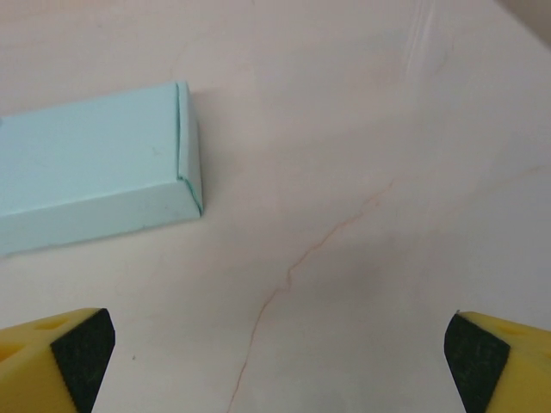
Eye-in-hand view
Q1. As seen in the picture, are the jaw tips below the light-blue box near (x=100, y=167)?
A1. yes

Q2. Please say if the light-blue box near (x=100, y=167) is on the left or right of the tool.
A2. left

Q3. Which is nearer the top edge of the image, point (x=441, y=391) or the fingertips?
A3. the fingertips

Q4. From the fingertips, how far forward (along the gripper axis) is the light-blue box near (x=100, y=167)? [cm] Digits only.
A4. 14.2

